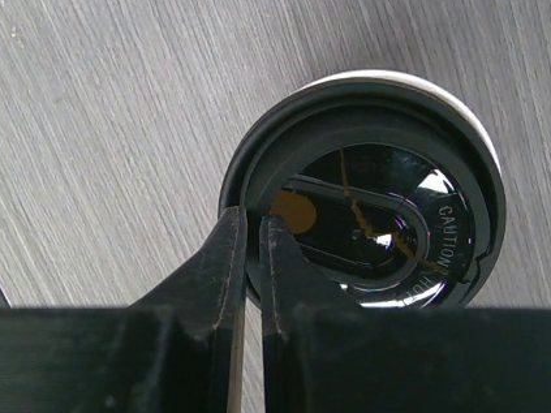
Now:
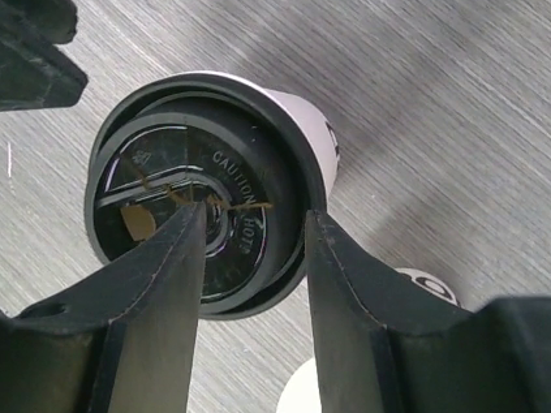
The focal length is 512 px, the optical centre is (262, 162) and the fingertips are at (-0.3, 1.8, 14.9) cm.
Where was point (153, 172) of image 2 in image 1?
[368, 184]
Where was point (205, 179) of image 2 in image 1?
[415, 221]
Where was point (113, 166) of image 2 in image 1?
[322, 154]
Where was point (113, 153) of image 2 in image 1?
[338, 145]
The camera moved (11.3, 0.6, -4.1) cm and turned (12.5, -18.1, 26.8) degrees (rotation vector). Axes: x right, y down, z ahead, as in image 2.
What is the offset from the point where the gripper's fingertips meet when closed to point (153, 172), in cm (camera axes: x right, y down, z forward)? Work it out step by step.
In image 1: (368, 184)
Lens distortion: small
With the camera's turn undone = (368, 184) rotated by (-12.5, 18.1, -26.8) degrees = (581, 205)
Parallax in x = 581 - 153 = 428 px
Pixels from centre = 581 - 262 = 319 px
Depth = (focal length × move right - pixels from centre × move ahead) / parallax = (512 × 11.3 - 319 × (-4.1)) / 428 = (5785.6 - (-1307.9)) / 428 = 7093.5 / 428 = 16.6 cm
Right of the camera = (x - centre x) × depth / focal length = (153 - 262) × 16.6 / 512 = -3.5 cm
Down from the camera = (y - centre y) × depth / focal length = (172 - 162) × 16.6 / 512 = 0.3 cm
From the fingertips = (right, down, depth) - fingertips = (-3.5, 0.3, 16.6) - (-0.3, 1.8, 14.9) = (-3.2, -1.5, 1.7) cm
Would closing now pinch that exact spot? no
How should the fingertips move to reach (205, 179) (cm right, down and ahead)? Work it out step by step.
In image 1: (415, 221)
Lens distortion: small
With the camera's turn undone = (415, 221) rotated by (-12.5, 18.1, -26.8) degrees = (664, 220)
Parallax in x = 664 - 205 = 459 px
Pixels from centre = 664 - 262 = 402 px
Depth = (focal length × move right - pixels from centre × move ahead) / parallax = (512 × 11.3 - 402 × (-4.1)) / 459 = (5785.6 - (-1648.2)) / 459 = 7433.8 / 459 = 16.2 cm
Right of the camera = (x - centre x) × depth / focal length = (205 - 262) × 16.2 / 512 = -1.8 cm
Down from the camera = (y - centre y) × depth / focal length = (179 - 162) × 16.2 / 512 = 0.5 cm
From the fingertips = (right, down, depth) - fingertips = (-1.8, 0.5, 16.2) - (-0.3, 1.8, 14.9) = (-1.5, -1.3, 1.3) cm
Would closing now pinch that exact spot? no
